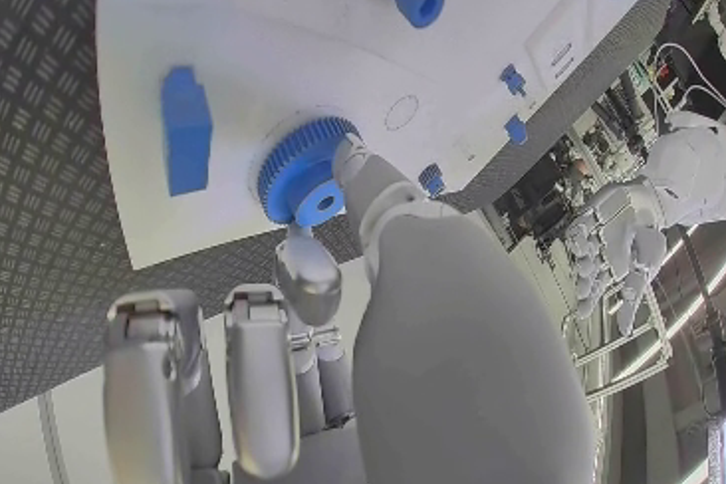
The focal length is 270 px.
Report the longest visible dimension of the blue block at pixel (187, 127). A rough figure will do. Around 3cm
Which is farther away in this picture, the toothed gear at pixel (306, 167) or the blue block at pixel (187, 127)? The toothed gear
